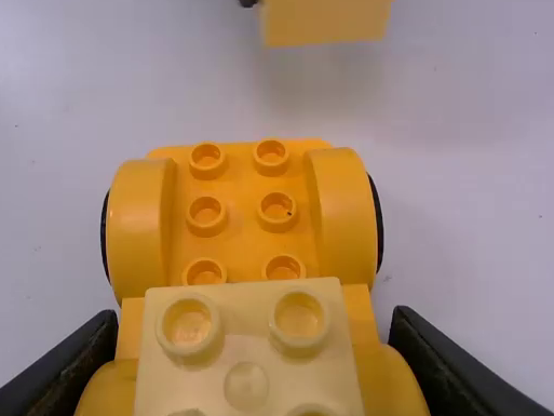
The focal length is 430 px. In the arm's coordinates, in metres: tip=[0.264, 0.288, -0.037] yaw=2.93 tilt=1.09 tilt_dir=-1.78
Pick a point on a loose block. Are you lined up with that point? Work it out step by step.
Loose block: at (327, 7)
Spot straight below the gripper: (257, 335)
Gap right in the picture ≈ 0.018 m
Gap up in the picture ≈ 0.065 m
Picture right, in the arm's axes = (cos(yaw), sin(yaw)) = (cos(2.93), sin(2.93)) = (-0.978, 0.210)
Picture up, in the arm's axes = (-sin(yaw), cos(yaw)) = (-0.210, -0.978)
Move = gap right × picture right + gap up × picture up = 0.018 × (-0.978, 0.210) + 0.065 × (-0.210, -0.978) = (-0.031, -0.060) m
New position = tip + move = (0.264, 0.288) + (-0.031, -0.060) = (0.233, 0.228) m
Length of the move = √((-0.031)² + (-0.060)²) = 0.068 m
Lined up (within 0.02 m)? 0.068 ≥ 0.02, so no
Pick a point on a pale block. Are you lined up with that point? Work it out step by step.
Pale block: at (247, 349)
Spot straight below the gripper: (257, 335)
Gap right in the picture ≈ -0.002 m
Gap up in the picture ≈ -0.012 m
Picture right, in the arm's axes = (cos(yaw), sin(yaw)) = (cos(2.93), sin(2.93)) = (-0.978, 0.210)
Picture up, in the arm's axes = (-sin(yaw), cos(yaw)) = (-0.210, -0.978)
Move = gap right × picture right + gap up × picture up = -0.002 × (-0.978, 0.210) + (-0.012) × (-0.210, -0.978) = (0.004, 0.011) m
New position = tip + move = (0.264, 0.288) + (0.004, 0.011) = (0.268, 0.299) m
Length of the move = √(0.004² + 0.011²) = 0.012 m
Lined up (within 0.02 m)? 0.012 < 0.02, so yes
